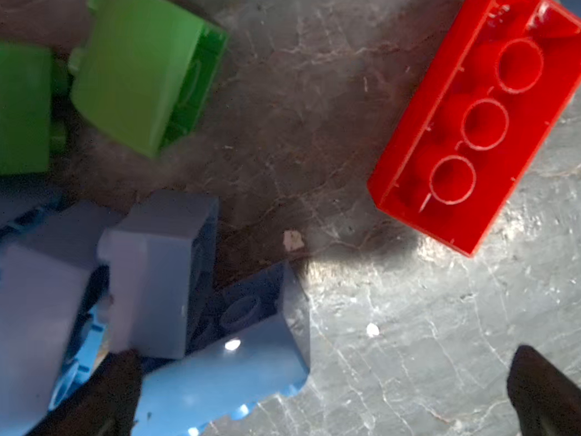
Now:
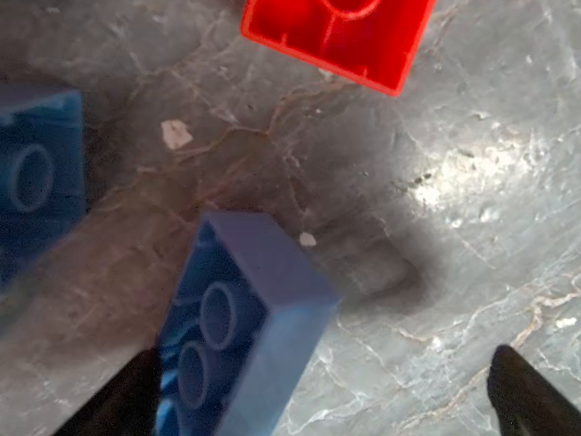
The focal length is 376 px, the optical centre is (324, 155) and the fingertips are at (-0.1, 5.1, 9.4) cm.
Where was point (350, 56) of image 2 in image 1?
[443, 228]
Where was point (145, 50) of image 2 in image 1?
[285, 181]
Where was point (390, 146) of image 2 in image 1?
[447, 270]
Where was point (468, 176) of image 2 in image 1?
[501, 299]
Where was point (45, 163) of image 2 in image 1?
[199, 254]
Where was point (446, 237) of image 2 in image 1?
[478, 343]
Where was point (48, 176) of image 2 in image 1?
[199, 262]
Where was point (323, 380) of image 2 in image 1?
out of view
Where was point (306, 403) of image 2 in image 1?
out of view
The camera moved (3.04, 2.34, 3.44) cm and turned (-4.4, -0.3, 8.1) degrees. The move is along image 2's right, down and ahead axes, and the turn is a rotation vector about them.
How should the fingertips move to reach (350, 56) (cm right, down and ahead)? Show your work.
Same point in image 1: (443, 228)
Lens distortion: small, but non-square pixels can throw off triangulation
Depth by eye: about 7.7 cm
Right of the camera = (x - centre x) * depth / focal length = (350 - 324) * 7.7 / 376 = 0.5 cm
Down from the camera = (y - centre y) * depth / focal length = (56 - 155) * 7.7 / 376 = -2.0 cm
Offset = (right, down, depth) - fingertips = (0.5, -2.0, 7.7) - (-0.1, 5.1, 9.4) = (0.6, -7.1, -1.7) cm
Between the fingers? no
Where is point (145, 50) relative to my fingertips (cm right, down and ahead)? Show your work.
Same point in image 1: (285, 181)
Lens distortion: small
Without the rotation = (285, 181) rotated by (4.4, 0.3, -8.1) degrees = (289, 157)
Shift in x = 289 - 145 = 144 px
Pixels from centre = 289 - 324 = -35 px
Depth = (focal length * move right - pixels from centre * move ahead) / shift = (376 * 3.04 - (-35) * 3.44) / 144 = (1143.04 - (-120.4)) / 144 = 1263.44 / 144 = 8.8 cm
Right of the camera = (x - centre x) * depth / focal length = (145 - 324) * 8.8 / 376 = -4.2 cm
Down from the camera = (y - centre y) * depth / focal length = (50 - 155) * 8.8 / 376 = -2.5 cm
Offset = (right, down, depth) - fingertips = (-4.2, -2.5, 8.8) - (-0.1, 5.1, 9.4) = (-4.1, -7.6, -0.6) cm
Between the fingers? no
